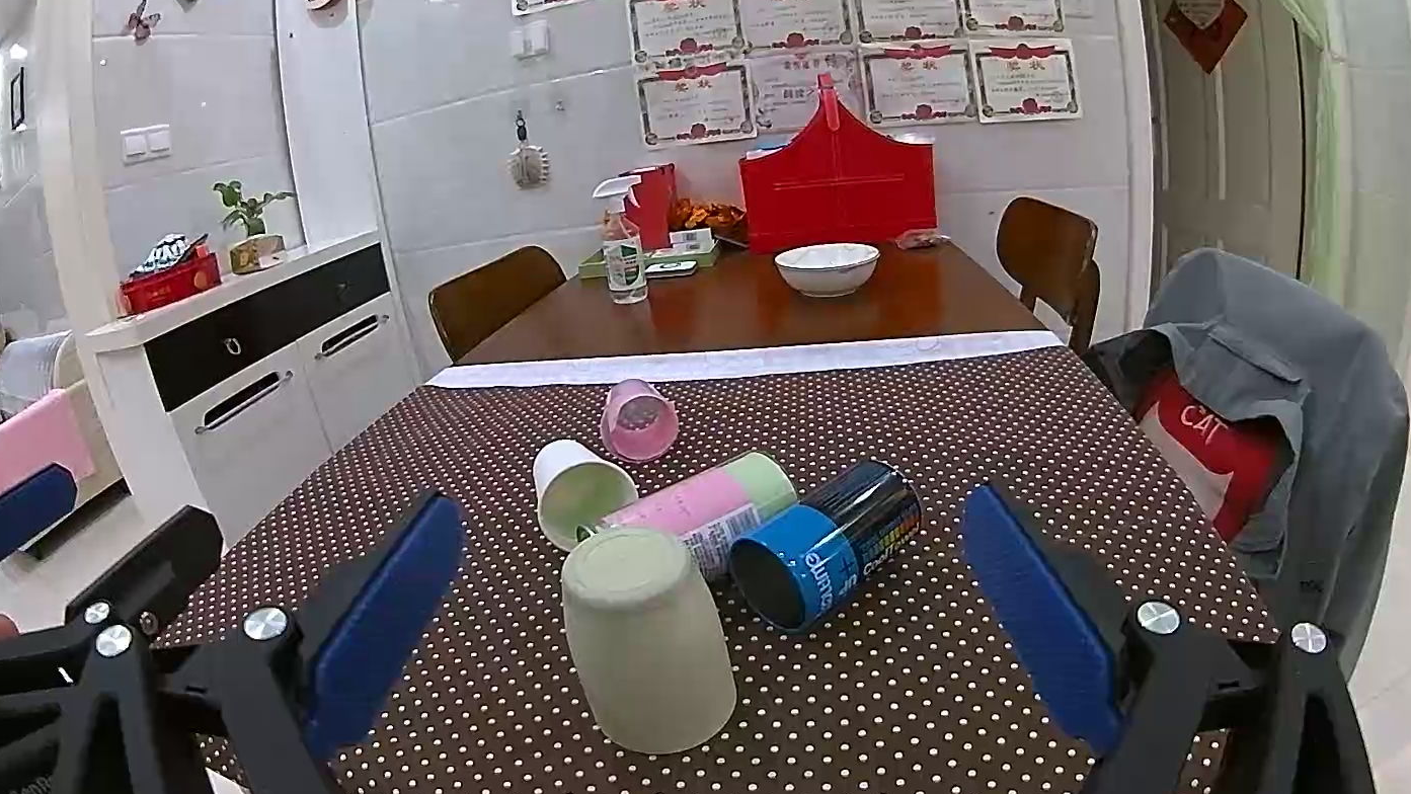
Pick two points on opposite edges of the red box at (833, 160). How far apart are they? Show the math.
Actual size: about 41.6 cm
Edges: (740, 168), (933, 153)
Size in pixels = sqrt((933 - 740)^2 + (168 - 153)^2) = 194 px
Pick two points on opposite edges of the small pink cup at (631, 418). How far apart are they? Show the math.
Actual size: about 7.0 cm
Edges: (606, 404), (673, 442)
Size in pixels = sqrt((673 - 606)^2 + (442 - 404)^2) = 77 px
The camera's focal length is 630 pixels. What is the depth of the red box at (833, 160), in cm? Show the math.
Distance from the camera = focal length * actual size / size in pixels = 630 * 41.6 / 194 = 135.1 cm
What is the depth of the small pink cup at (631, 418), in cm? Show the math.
Distance from the camera = focal length * actual size / size in pixels = 630 * 7.0 / 77 = 57.3 cm
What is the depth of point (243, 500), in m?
1.061
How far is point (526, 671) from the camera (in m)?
0.319
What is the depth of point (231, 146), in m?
1.390
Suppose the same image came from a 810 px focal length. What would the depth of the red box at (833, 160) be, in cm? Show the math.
Distance from the camera = focal length * actual size / size in pixels = 810 * 41.6 / 194 = 173.7 cm
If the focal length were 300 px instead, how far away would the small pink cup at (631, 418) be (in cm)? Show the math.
Distance from the camera = focal length * actual size / size in pixels = 300 * 7.0 / 77 = 27.3 cm
